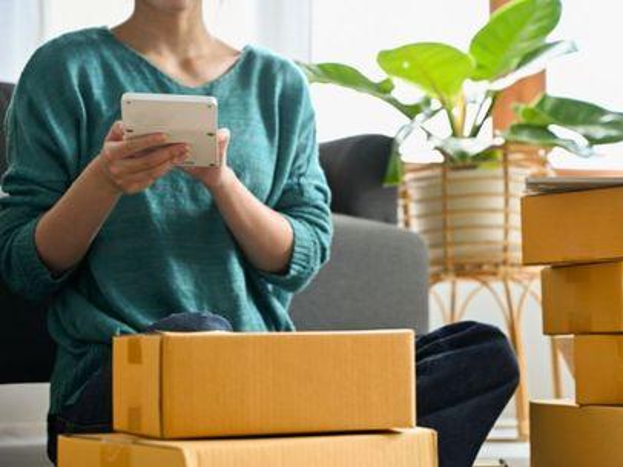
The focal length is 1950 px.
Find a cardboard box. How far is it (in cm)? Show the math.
Location: (261, 383)
Endpoints: (114, 386), (412, 380)
Apparent size = √((412 - 114)² + (386 - 380)²) = 298 px
Actual size ≈ 34.0 cm
Depth = focal length · actual size / apparent size = 1950 · 34.0 / 298 = 222.5 cm
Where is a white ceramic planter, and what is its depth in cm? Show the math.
Location: (467, 214)
Endpoints: (408, 198), (519, 226)
Apparent size = √((519 - 408)² + (226 - 198)²) = 114 px
Actual size ≈ 22.7 cm
Depth = focal length · actual size / apparent size = 1950 · 22.7 / 114 = 388.3 cm
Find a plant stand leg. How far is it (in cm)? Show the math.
Location: (520, 363)
Endpoints: (507, 278), (525, 440)
Apparent size = √((525 - 507)² + (440 - 278)²) = 163 px
Actual size ≈ 33.5 cm
Depth = focal length · actual size / apparent size = 1950 · 33.5 / 163 = 400.8 cm
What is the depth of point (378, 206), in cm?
340.3
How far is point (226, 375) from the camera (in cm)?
220.4
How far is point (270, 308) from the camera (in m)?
2.71
